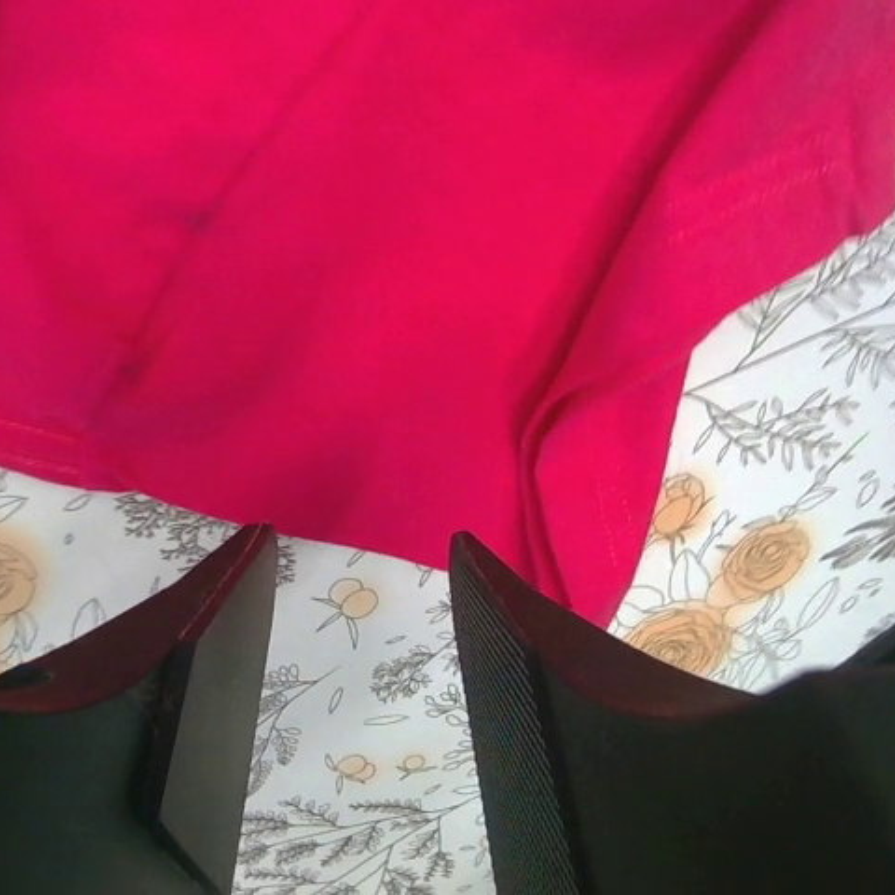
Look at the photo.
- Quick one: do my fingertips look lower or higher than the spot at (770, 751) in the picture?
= higher
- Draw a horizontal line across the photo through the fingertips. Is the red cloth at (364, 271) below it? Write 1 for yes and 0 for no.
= 0
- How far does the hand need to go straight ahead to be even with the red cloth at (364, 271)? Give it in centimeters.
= 5.3
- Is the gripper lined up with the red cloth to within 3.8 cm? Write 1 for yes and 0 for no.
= 1
